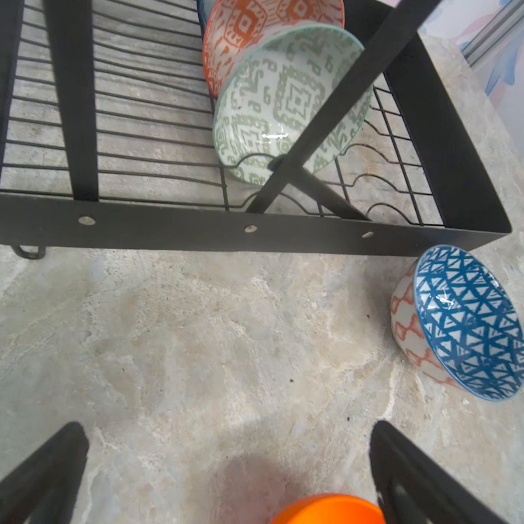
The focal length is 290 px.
Q: Would the horizontal pixel coordinate of the centre be larger than that of the blue-and-white bowl at (457, 332)?
(A) no
(B) yes
A: A
Q: Turning the image 90 degrees counterclockwise, in which half would the blue-and-white bowl at (457, 332) land, top or bottom?
(A) bottom
(B) top
A: B
